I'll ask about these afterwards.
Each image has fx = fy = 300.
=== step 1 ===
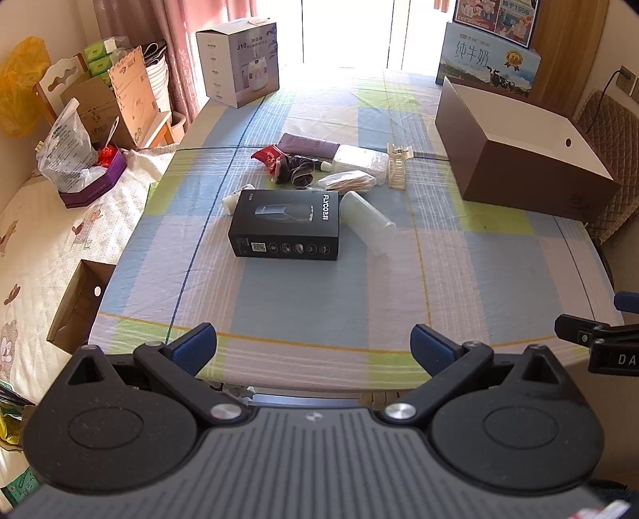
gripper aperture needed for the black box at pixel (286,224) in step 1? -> 8.6 centimetres.
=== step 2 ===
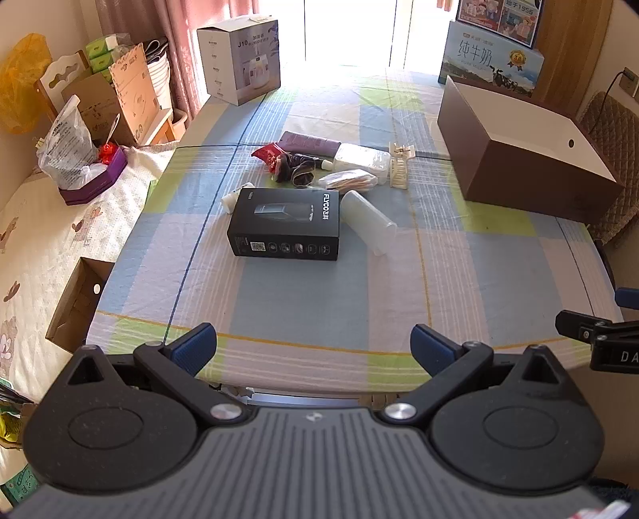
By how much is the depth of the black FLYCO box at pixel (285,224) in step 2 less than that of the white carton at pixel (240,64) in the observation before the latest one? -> 18.6 centimetres.
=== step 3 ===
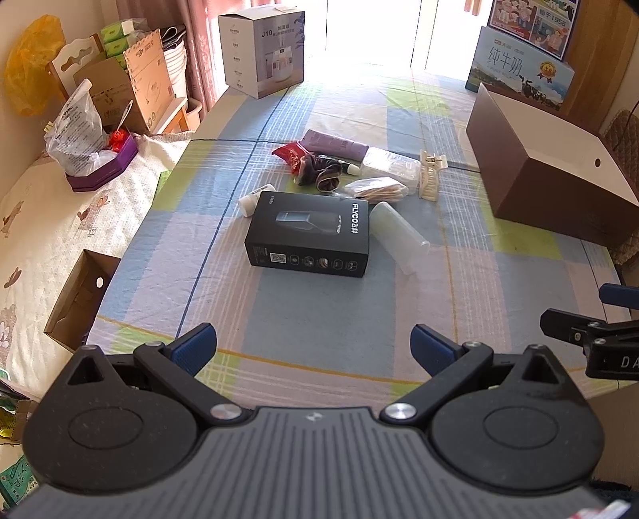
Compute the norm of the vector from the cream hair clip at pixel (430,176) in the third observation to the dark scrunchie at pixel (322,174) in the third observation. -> 15.6 centimetres.
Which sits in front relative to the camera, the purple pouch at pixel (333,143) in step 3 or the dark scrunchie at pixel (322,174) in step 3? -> The dark scrunchie.
